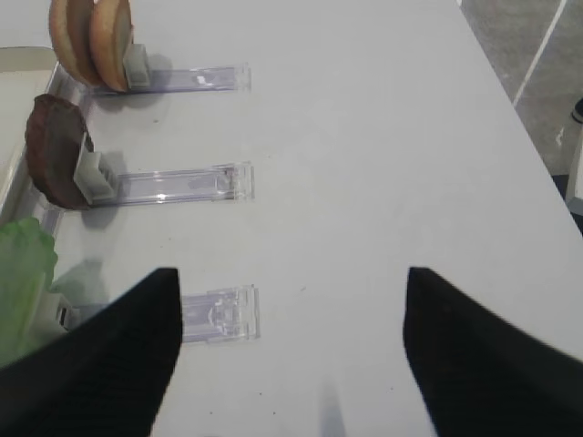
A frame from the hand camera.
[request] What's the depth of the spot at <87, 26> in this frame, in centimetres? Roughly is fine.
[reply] 37 cm
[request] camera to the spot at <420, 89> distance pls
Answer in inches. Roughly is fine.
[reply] 18 in
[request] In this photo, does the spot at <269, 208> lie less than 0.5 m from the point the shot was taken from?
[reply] Yes
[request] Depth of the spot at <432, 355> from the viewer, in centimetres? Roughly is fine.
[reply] 10 cm
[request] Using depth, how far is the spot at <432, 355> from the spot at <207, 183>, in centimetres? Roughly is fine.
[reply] 30 cm
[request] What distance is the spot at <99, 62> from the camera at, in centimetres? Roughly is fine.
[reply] 38 cm
